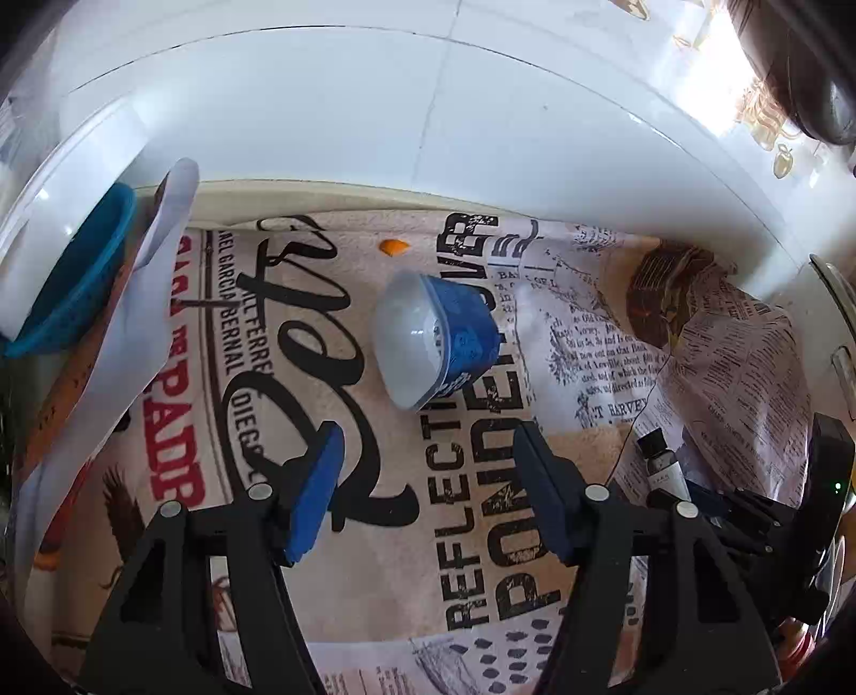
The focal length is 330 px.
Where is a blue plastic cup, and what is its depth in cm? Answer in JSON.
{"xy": [436, 340], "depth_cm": 14.4}
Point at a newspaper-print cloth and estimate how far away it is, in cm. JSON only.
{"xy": [375, 535], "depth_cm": 14.3}
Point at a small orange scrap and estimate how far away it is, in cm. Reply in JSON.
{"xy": [394, 247], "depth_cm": 24.9}
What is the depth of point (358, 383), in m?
0.19
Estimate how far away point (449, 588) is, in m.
0.13
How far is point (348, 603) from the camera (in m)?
0.12
